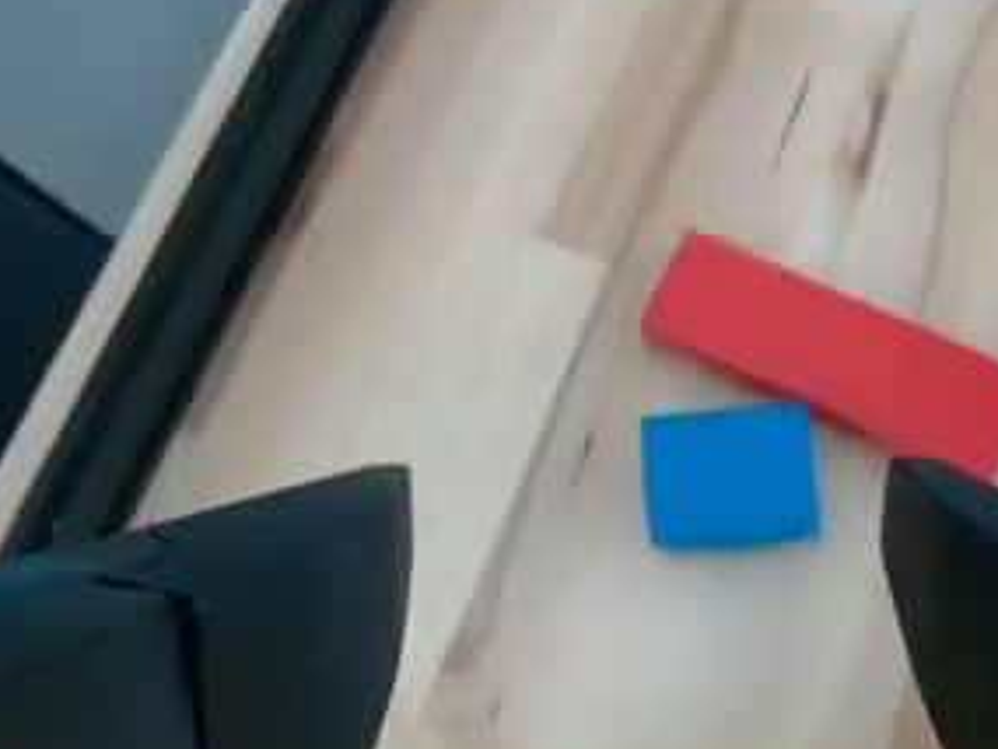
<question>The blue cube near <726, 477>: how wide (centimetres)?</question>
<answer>It measures about 4.0 cm.</answer>
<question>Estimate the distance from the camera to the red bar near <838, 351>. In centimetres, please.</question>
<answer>The camera is 27.1 cm from the red bar near <838, 351>.</answer>
